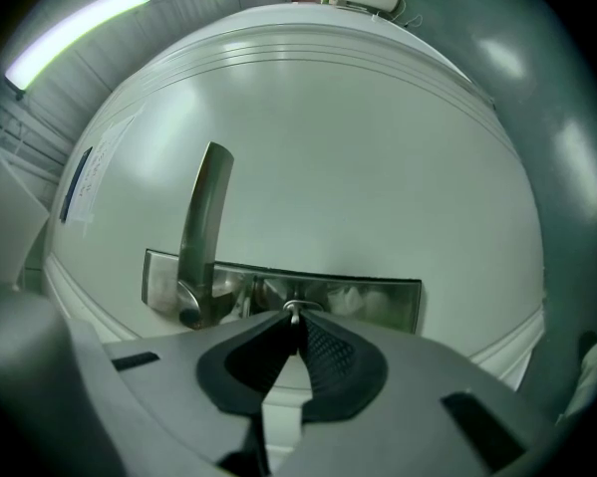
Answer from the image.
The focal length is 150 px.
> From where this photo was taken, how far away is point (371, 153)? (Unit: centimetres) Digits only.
16.5
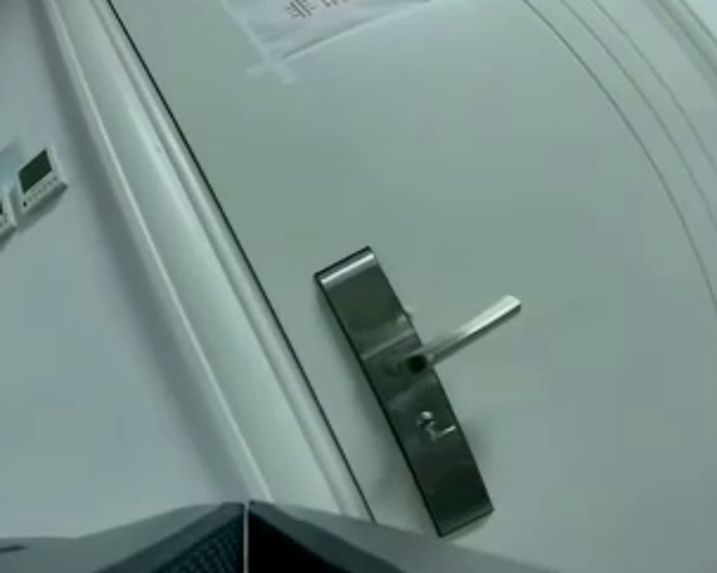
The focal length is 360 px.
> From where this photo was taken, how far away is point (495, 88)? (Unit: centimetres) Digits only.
46.3
